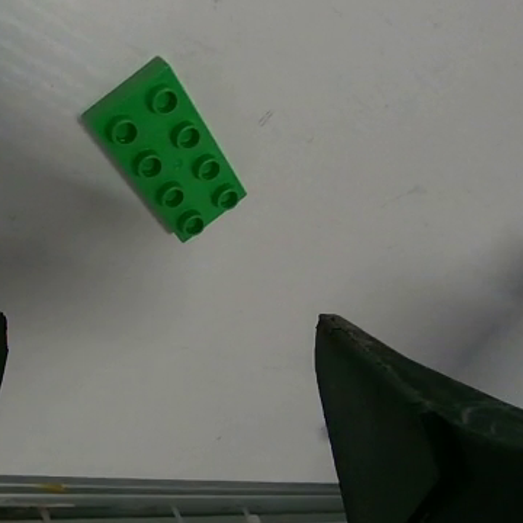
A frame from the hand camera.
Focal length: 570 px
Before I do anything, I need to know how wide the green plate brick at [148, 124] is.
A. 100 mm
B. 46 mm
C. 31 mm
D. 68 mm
C. 31 mm
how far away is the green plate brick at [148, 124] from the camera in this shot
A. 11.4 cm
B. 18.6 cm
B. 18.6 cm
